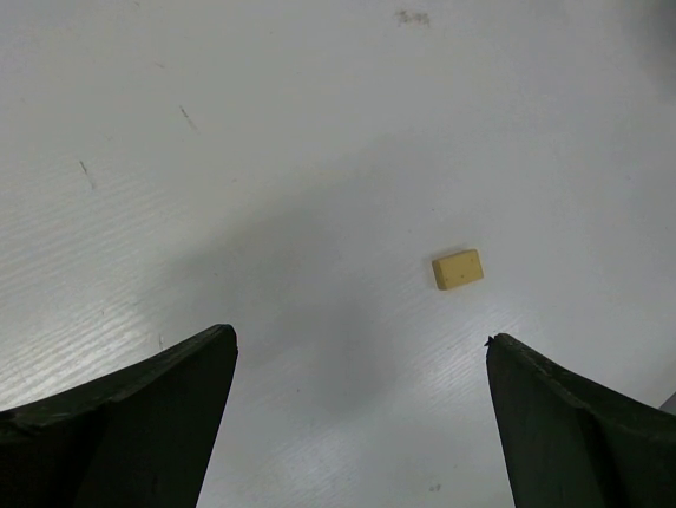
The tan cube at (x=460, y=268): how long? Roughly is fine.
about 35 mm
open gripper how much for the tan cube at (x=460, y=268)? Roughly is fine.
about 22 mm
